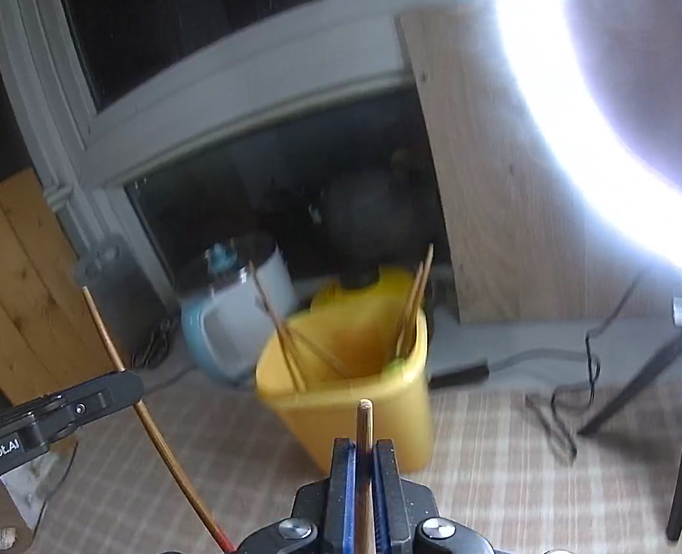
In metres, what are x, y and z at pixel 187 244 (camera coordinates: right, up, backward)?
(-0.308, 0.072, -0.773)

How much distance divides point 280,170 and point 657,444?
62.7 cm

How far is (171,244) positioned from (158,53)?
392 millimetres

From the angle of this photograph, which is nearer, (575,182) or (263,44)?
(575,182)

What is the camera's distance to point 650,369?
0.240m

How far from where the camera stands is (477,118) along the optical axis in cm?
41.8

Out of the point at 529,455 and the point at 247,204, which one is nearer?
the point at 529,455

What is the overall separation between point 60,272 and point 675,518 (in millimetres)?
892

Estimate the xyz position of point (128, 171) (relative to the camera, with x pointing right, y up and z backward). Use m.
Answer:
(-0.385, 0.205, -0.650)

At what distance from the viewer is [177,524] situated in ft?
1.196

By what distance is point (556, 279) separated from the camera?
45.7cm

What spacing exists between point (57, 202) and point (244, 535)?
0.674 meters

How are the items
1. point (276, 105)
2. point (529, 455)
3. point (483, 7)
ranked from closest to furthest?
point (529, 455), point (483, 7), point (276, 105)

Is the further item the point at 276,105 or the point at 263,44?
the point at 276,105

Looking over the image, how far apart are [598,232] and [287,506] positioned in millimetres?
470

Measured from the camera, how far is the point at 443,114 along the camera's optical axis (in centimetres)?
43.0

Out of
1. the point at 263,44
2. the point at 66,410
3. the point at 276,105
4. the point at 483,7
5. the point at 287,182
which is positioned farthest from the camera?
the point at 287,182

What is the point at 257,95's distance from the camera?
512 millimetres

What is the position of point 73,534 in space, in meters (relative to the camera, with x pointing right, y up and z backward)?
(-0.373, -0.326, -0.374)

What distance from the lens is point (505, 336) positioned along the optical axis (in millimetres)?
488

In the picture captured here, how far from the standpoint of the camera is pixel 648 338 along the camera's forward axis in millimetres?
393

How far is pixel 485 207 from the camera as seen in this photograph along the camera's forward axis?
0.456 meters
